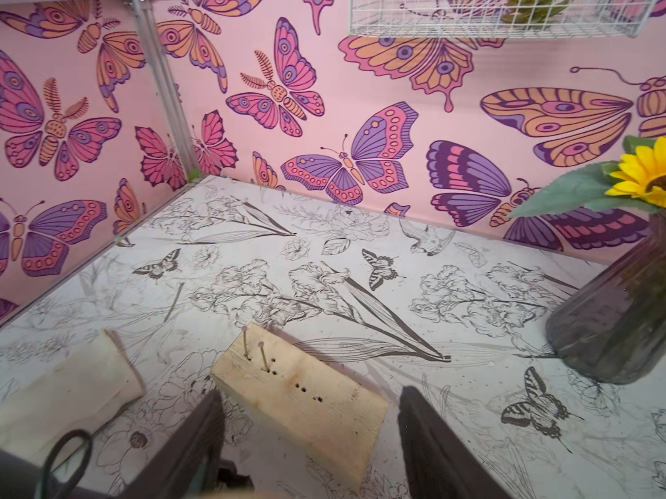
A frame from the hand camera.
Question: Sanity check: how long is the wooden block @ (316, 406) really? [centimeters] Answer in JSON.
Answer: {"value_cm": 19.9}

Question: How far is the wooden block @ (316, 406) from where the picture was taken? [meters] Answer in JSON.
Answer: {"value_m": 0.312}

